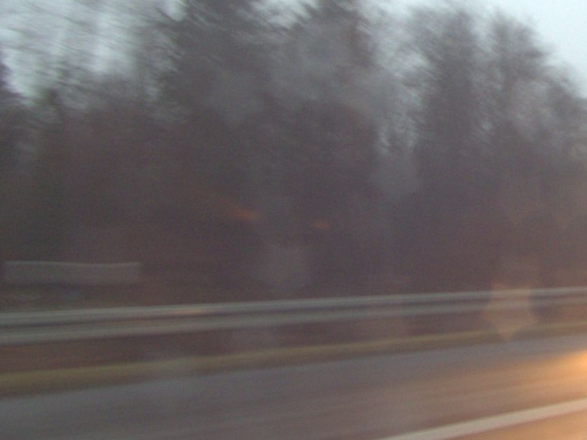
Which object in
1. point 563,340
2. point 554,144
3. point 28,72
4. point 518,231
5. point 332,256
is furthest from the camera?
point 554,144

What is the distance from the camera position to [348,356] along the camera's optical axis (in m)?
10.4

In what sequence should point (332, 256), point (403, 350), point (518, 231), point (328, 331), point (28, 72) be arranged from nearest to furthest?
point (403, 350) < point (328, 331) < point (332, 256) < point (518, 231) < point (28, 72)

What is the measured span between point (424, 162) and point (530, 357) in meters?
26.5

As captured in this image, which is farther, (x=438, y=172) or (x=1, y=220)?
(x=438, y=172)

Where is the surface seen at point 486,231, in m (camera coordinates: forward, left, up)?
(30.35, -7.82, -0.43)

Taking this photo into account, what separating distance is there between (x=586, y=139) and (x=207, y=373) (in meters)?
39.8

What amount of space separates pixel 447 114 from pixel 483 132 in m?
10.6

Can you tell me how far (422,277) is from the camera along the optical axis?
36143mm

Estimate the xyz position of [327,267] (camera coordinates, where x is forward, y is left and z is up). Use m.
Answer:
(29.85, -1.38, -1.75)

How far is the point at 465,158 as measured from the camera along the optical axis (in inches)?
1414

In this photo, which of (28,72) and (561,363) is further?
(28,72)

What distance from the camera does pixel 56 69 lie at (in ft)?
131

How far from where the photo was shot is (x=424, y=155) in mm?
35791

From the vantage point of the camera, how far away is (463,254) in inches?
1186

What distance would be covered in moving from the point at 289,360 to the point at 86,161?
23.2 meters

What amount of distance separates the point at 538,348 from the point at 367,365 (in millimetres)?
2869

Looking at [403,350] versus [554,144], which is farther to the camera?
[554,144]

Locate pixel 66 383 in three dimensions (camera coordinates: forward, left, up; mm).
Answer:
(8772, 2388, -1702)

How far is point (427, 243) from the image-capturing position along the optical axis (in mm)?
35984

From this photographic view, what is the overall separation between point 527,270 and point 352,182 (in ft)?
28.9

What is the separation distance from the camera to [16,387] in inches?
341

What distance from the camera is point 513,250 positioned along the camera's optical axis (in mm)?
29649
